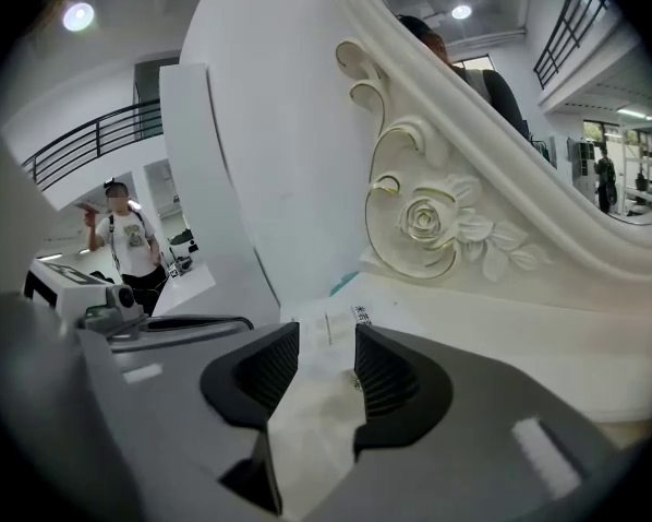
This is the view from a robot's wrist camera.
Question: Which object lies further away from the lens, the spot at (x=300, y=171) or the spot at (x=395, y=270)?
Answer: spot at (x=300, y=171)

Question: Which object lies further away from the lens, the spot at (x=394, y=269) or the spot at (x=246, y=123)?
Answer: spot at (x=246, y=123)

Question: Which object lies further away from the lens, the spot at (x=194, y=298) or the spot at (x=348, y=127)?
Answer: spot at (x=194, y=298)

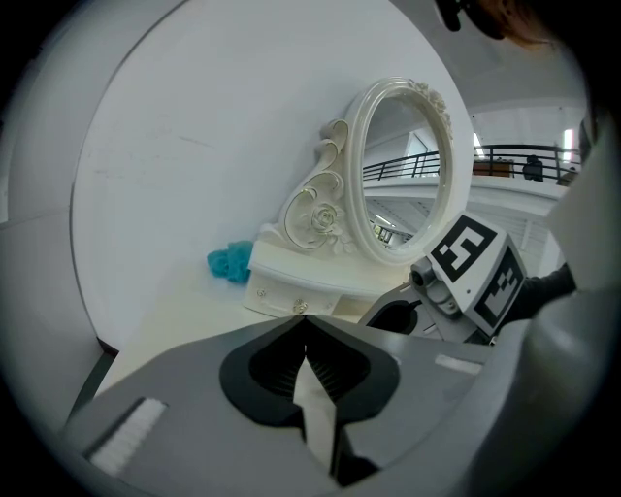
Question: Which object lies further away from the lens, the spot at (x=403, y=302) or the spot at (x=339, y=287)?
Answer: spot at (x=339, y=287)

Question: Which object lies further away from the lens, the spot at (x=363, y=285) or the spot at (x=261, y=298)?
Answer: spot at (x=363, y=285)

